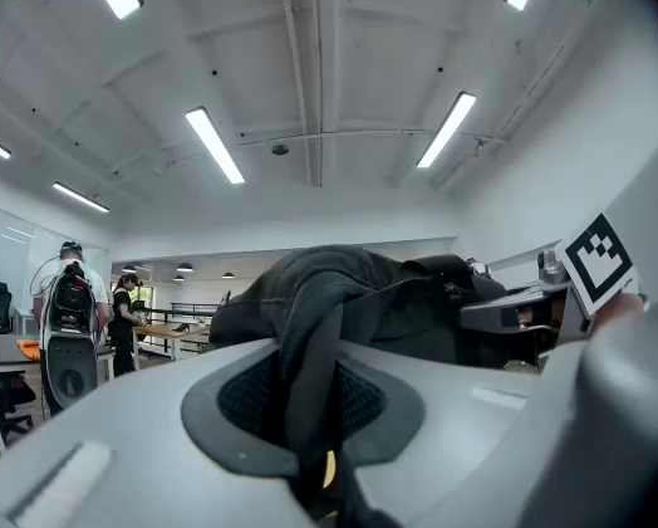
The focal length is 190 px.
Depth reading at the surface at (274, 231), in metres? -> 3.43
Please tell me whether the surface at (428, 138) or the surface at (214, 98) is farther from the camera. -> surface at (428, 138)
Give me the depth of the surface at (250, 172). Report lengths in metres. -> 3.24
